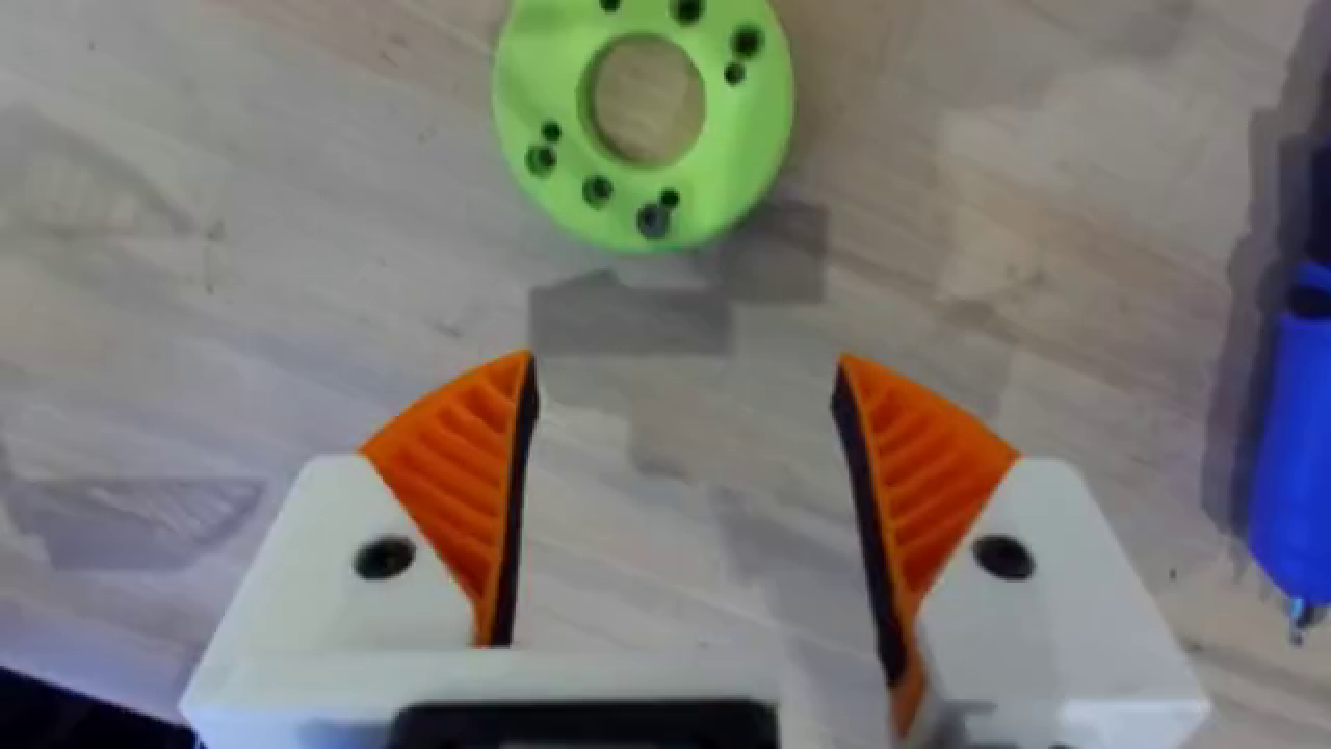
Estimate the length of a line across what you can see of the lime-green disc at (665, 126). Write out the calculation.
Actual size ≈ 8.5 cm
Endpoints: (496, 126), (791, 126)
Size in the image = 791 - 496 = 295 px
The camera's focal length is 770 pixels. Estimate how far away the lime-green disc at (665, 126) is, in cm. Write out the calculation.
Depth = focal length * actual size / size in the image = 770 * 8.5 / 295 = 22.2 cm
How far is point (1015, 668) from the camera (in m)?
0.100
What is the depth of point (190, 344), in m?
0.270
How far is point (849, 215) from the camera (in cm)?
24.7
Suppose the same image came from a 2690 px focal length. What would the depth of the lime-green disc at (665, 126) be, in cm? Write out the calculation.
Depth = focal length * actual size / size in the image = 2690 * 8.5 / 295 = 77.5 cm
